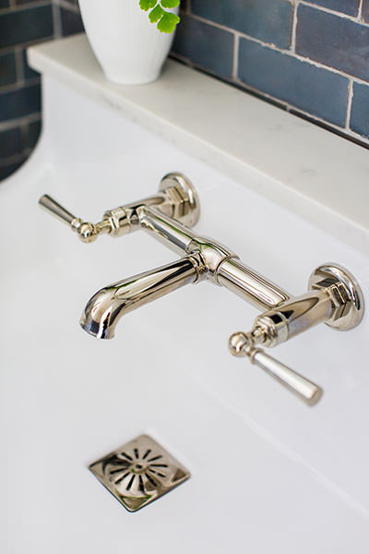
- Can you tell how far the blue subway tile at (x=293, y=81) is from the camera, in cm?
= 121.3
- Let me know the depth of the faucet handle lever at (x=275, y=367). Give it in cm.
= 93.7
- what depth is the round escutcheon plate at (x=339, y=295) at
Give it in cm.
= 104.8
